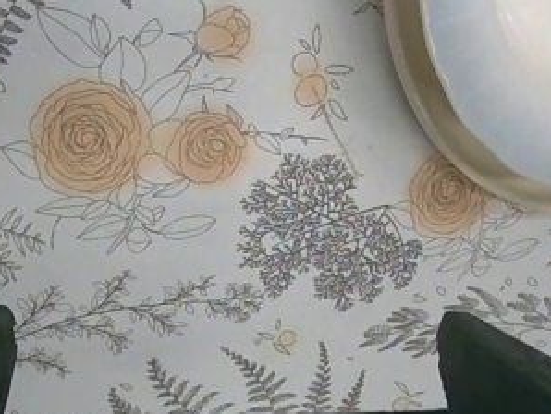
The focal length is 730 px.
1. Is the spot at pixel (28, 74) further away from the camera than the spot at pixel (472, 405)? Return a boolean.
True
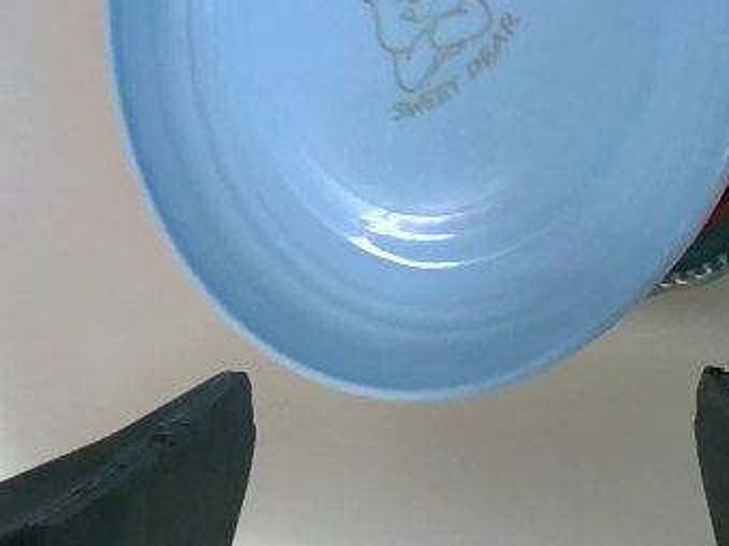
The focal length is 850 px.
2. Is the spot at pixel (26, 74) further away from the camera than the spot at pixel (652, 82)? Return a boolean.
True
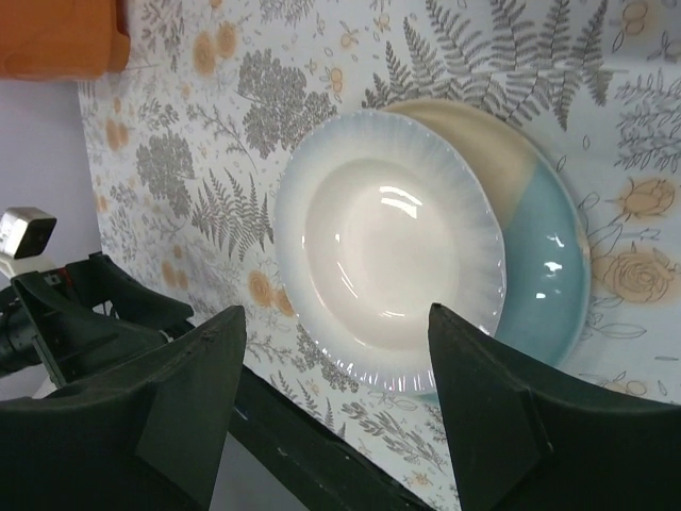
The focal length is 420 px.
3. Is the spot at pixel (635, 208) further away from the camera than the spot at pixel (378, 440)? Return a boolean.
False
